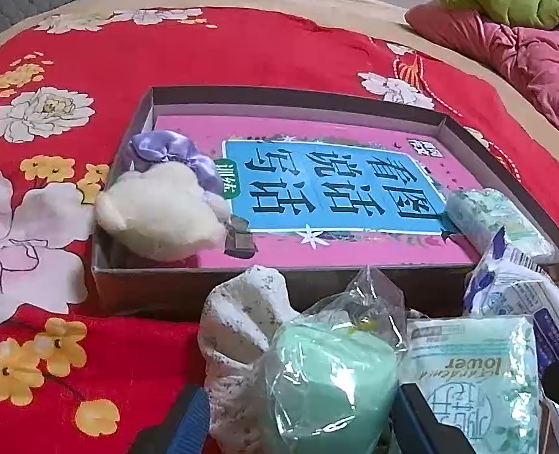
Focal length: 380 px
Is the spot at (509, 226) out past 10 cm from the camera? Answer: yes
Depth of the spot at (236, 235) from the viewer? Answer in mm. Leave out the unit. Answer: 214
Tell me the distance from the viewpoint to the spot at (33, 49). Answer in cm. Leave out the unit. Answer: 40.4
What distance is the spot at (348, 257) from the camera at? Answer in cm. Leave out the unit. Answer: 21.4
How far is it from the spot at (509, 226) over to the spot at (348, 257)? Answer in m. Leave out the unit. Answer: 0.120
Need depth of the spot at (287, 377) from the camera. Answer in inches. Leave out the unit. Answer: 3.6
